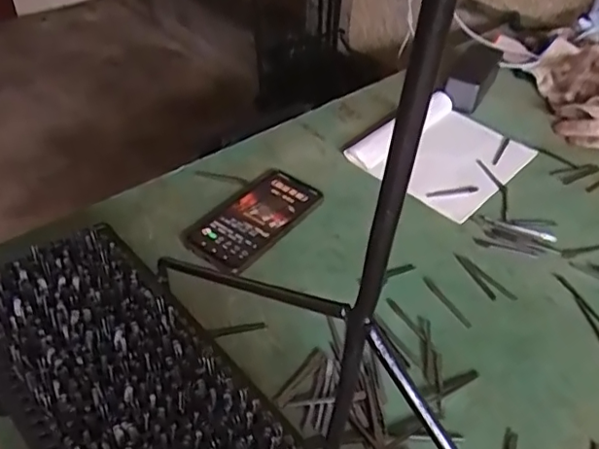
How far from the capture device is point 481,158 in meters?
0.750

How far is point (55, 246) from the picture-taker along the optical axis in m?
0.494

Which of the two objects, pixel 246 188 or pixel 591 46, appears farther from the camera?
pixel 591 46

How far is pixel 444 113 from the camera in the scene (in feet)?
2.686

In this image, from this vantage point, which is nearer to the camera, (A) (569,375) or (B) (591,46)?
(A) (569,375)

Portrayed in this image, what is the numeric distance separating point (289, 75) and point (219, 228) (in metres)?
0.877

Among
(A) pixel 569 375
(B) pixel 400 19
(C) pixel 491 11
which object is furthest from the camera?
(B) pixel 400 19

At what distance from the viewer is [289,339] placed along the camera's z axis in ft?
1.744

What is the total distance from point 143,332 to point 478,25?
3.442ft

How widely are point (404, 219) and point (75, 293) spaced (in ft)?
1.198

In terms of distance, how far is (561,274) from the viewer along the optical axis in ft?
2.025

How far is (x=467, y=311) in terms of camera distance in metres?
0.575

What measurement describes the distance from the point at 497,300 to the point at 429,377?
0.421ft

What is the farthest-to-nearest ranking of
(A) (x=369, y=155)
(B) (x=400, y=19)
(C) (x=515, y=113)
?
1. (B) (x=400, y=19)
2. (C) (x=515, y=113)
3. (A) (x=369, y=155)

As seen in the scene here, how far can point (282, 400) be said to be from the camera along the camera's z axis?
484 mm

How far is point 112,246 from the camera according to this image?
49.9cm

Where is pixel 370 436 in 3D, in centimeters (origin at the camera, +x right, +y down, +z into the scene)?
(5.7, 17.1, 46.1)

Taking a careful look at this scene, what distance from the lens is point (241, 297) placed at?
0.548 meters

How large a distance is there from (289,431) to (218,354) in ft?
0.276

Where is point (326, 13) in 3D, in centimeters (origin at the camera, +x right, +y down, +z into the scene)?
(6.0, -47.1, 128.1)

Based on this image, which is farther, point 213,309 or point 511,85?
point 511,85

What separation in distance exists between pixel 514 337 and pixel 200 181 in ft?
1.253

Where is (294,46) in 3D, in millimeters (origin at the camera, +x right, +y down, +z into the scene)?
(-14, -478, 1538)
